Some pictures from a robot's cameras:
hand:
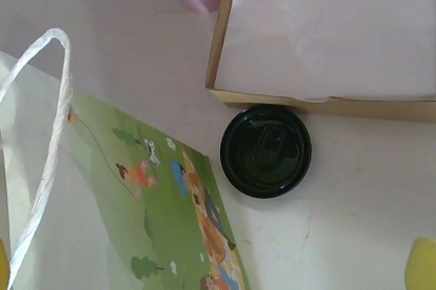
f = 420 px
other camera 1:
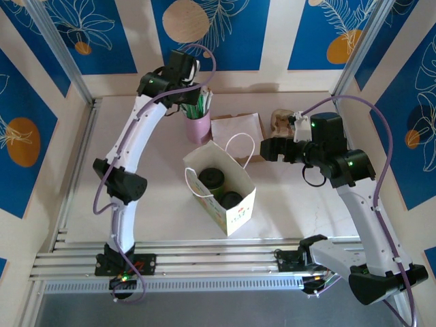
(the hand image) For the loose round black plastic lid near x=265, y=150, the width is 89 mm.
